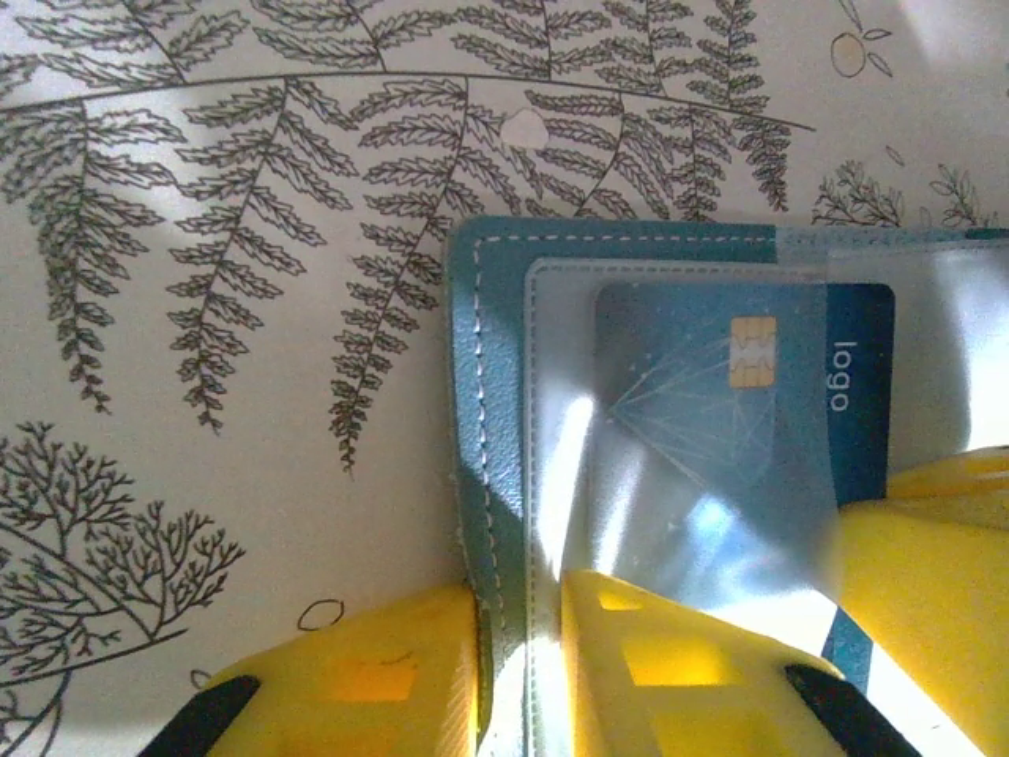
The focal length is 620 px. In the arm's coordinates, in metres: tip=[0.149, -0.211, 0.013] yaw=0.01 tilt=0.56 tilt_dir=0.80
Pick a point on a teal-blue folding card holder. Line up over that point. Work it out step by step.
Teal-blue folding card holder: at (481, 473)
Spot straight below the gripper: (521, 604)
Gap right in the picture ≈ -0.007 m
Gap up in the picture ≈ 0.022 m
Picture right, in the arm's axes = (cos(yaw), sin(yaw)) = (cos(0.01), sin(0.01)) = (1.000, 0.010)
Picture up, in the arm's axes = (-sin(yaw), cos(yaw)) = (-0.010, 1.000)
Move = gap right × picture right + gap up × picture up = -0.007 × (1.000, 0.010) + 0.022 × (-0.010, 1.000) = (-0.007, 0.022) m
Goal = tip + move = (0.149, -0.211) + (-0.007, 0.022) = (0.142, -0.189) m
Distance to move = √((-0.007)² + 0.022²) = 0.023 m
Lined up to begin with (within 0.02 m)? 0.023 ≥ 0.02, so no
